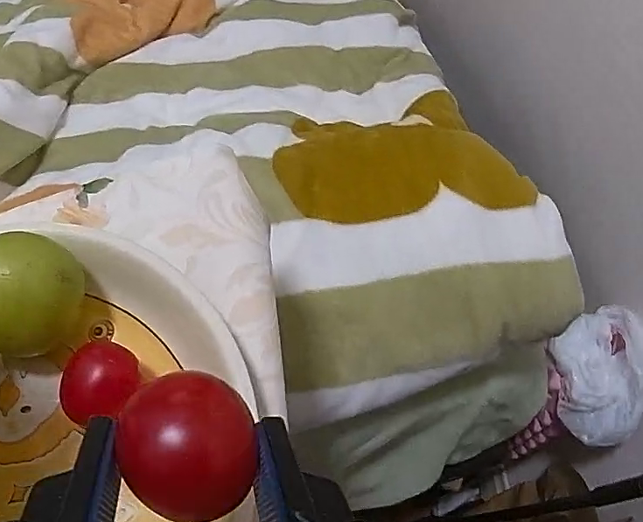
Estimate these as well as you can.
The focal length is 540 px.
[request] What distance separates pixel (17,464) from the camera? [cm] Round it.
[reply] 18 cm
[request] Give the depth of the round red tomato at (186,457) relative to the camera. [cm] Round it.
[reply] 10 cm
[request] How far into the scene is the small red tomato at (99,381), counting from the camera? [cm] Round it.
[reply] 18 cm
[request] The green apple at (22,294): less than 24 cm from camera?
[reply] Yes
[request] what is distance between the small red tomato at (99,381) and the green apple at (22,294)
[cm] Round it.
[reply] 4 cm
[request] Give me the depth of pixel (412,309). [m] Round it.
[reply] 0.40 m
